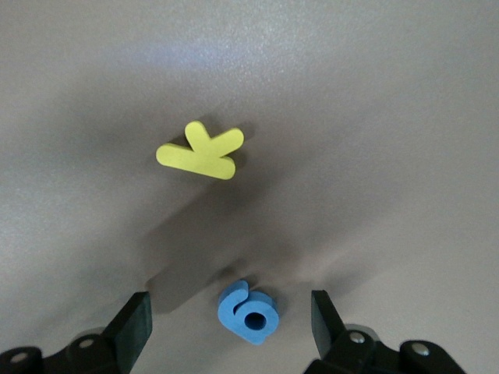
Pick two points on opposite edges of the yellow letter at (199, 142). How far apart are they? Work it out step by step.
True size ≈ 1.9 cm
Endpoints: (193, 172), (204, 126)
Apparent size = √((204 − 193)² + (172 − 126)²) = 47 px
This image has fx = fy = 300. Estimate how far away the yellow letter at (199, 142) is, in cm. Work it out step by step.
Depth = focal length × true size / apparent size = 300 × 1.9 / 47 = 12.1 cm
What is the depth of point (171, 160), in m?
0.124
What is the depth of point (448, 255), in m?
0.157
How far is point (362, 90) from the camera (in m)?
0.129
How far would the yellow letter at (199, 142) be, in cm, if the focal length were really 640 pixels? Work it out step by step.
Depth = focal length × true size / apparent size = 640 × 1.9 / 47 = 25.9 cm
